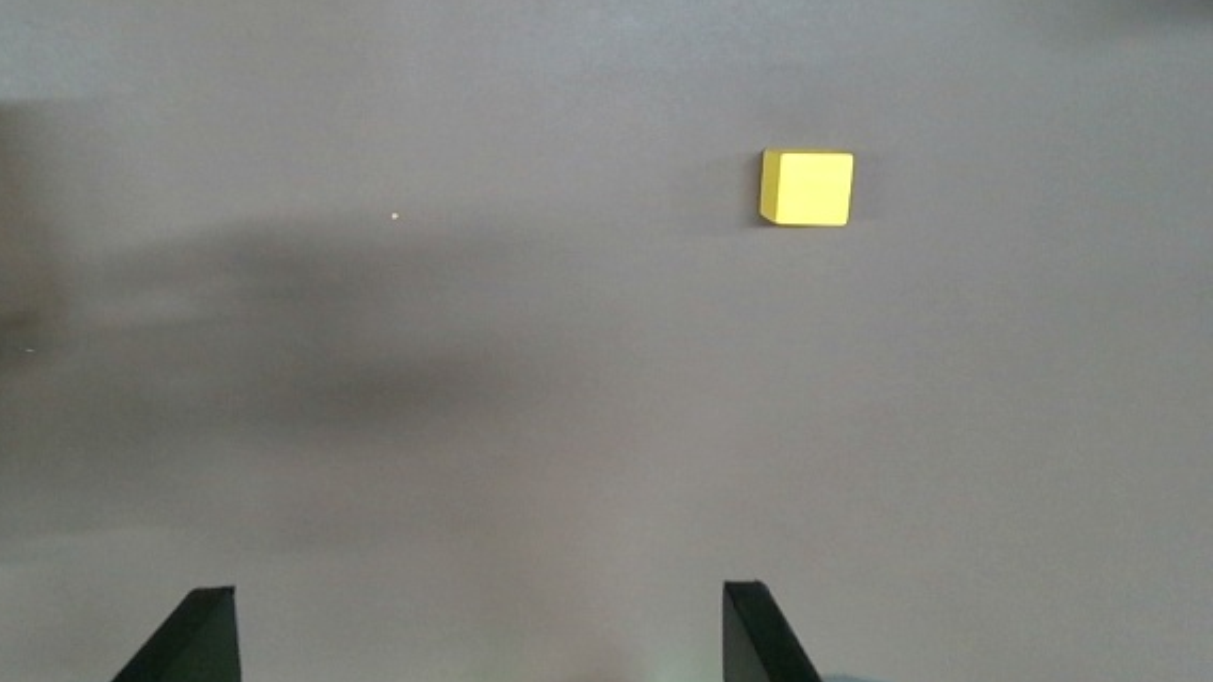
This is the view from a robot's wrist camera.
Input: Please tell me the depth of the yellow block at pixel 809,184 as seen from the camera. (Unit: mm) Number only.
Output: 559
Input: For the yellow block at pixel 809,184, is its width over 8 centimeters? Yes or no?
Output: no
